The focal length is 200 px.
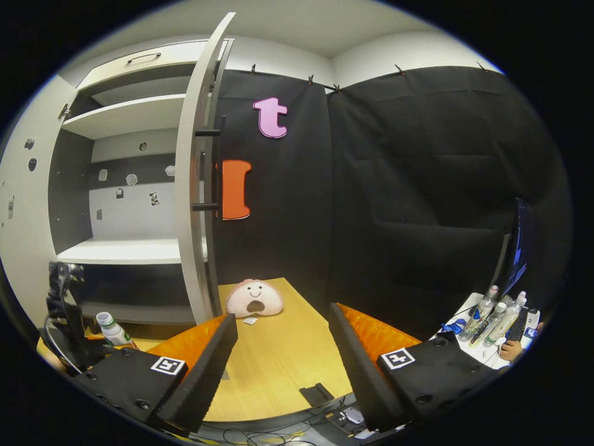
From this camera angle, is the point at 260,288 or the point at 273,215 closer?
the point at 260,288

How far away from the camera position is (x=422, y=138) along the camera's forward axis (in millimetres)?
701

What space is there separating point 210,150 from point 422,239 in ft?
2.97

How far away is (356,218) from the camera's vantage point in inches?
41.92

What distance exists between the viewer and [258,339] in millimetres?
575

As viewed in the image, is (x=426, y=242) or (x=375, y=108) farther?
(x=375, y=108)

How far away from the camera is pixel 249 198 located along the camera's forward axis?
0.98 meters

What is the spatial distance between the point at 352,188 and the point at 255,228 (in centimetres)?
59.2

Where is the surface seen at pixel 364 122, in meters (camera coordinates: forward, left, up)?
(0.948, -0.397, 0.645)

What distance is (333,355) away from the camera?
511 millimetres

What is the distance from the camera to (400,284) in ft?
2.82

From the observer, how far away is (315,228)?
115.6 centimetres

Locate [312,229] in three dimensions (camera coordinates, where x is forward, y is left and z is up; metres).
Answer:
(1.149, -0.093, -0.043)

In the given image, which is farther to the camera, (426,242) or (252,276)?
(252,276)

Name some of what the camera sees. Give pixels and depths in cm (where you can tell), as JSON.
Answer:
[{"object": "side table", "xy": [467, 346]}, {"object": "bottle", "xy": [112, 328]}, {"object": "pink plush toy", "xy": [253, 298], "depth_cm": 68.8}, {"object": "monitor", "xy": [516, 248]}, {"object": "dark handle", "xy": [216, 167]}]

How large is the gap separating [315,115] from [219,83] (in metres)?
0.84

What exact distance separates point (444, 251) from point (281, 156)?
970 millimetres

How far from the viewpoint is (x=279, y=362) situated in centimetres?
47.1
